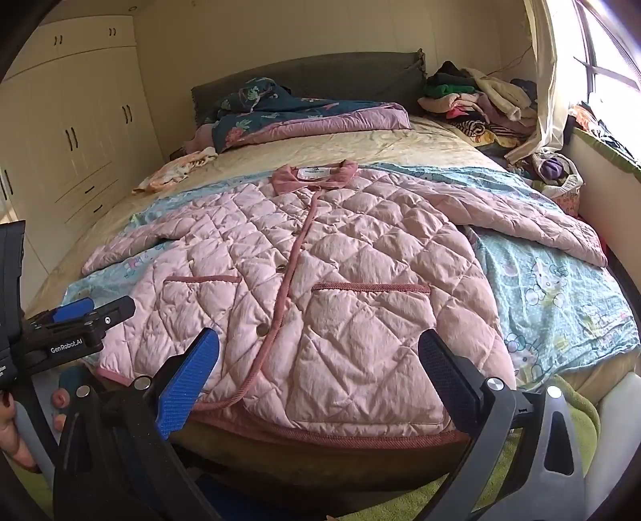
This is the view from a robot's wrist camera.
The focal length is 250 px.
### Report the depth value at point (204, 431). In centimeters, please. Return JSON.
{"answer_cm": 21.2}

### Depth estimate for point (222, 251), please. In centimeters, please. Return JSON.
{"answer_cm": 39.0}

### Point (497, 173) is how far from point (400, 81)? In centimeters, please. Return JSON.
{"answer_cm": 157.4}

